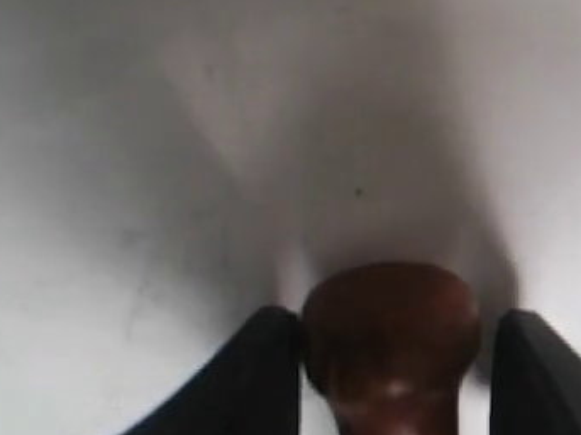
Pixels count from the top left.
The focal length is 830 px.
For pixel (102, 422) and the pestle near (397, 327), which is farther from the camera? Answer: Pixel (102, 422)
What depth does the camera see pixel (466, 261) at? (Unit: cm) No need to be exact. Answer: 12 cm
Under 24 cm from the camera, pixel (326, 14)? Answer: Yes
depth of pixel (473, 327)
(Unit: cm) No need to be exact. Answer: 11 cm
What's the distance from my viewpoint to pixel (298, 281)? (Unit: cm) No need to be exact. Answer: 13 cm
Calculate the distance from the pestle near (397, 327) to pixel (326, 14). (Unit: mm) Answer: 43 mm
